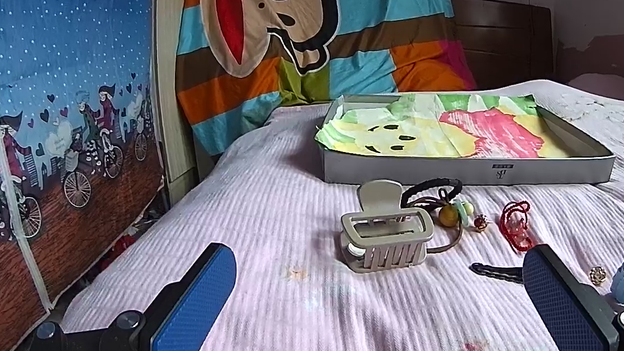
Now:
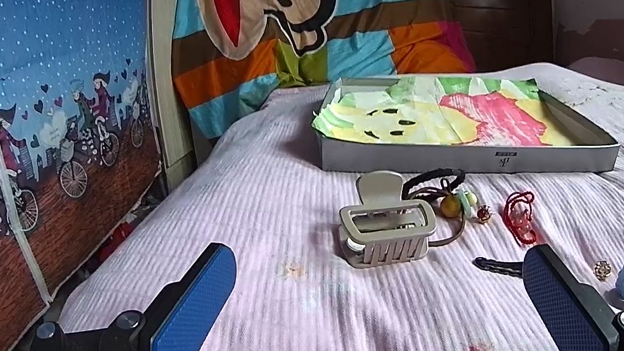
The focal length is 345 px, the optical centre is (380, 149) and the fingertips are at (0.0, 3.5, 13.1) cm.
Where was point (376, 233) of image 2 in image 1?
[376, 238]
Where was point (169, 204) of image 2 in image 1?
[176, 211]
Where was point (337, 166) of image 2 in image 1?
[339, 178]
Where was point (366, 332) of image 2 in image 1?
[366, 330]
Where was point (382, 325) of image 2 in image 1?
[381, 324]
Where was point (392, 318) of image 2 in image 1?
[391, 317]
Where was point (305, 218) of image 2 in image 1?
[307, 225]
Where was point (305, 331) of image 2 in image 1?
[306, 329]
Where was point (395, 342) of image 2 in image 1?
[393, 339]
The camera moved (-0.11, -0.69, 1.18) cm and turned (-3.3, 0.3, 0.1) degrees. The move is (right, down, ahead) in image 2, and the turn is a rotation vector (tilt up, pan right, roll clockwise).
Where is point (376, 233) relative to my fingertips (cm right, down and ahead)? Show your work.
Same point in image 1: (376, 238)
Lens distortion: small
Corrected for the turn = (376, 238) rotated by (3.3, -0.3, -0.1) degrees = (374, 217)
Disparity in y = 217 - 233 = -16 px
Pixels from centre = 217 - 149 = 68 px
Depth = (focal length * move down - pixels from centre * move ahead) / disparity = (345 * (-0.69) - 68 * 1.18) / (-16) = (-238.05 - 80.24) / (-16) = -318.29 / (-16) = 19.9 cm
Right of the camera = (x - centre x) * depth / focal length = (376 - 380) * 19.9 / 345 = -0.2 cm
Down from the camera = (y - centre y) * depth / focal length = (233 - 149) * 19.9 / 345 = 4.8 cm
Offset = (right, down, depth) - fingertips = (-0.2, 4.8, 19.9) - (0.0, 3.5, 13.1) = (-0.2, 1.3, 6.8) cm
Would the fingertips close on that exact spot? no
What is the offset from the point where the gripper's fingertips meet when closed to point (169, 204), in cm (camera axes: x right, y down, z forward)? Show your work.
Same point in image 1: (176, 211)
Lens distortion: too large to triangulate
Depth: about 23.2 cm
Right of the camera: about -16.5 cm
Down from the camera: about 4.3 cm
Offset = (right, down, depth) - fingertips = (-16.5, 4.3, 23.2) - (0.0, 3.5, 13.1) = (-16.5, 0.8, 10.1) cm
Would the fingertips close on that exact spot? no
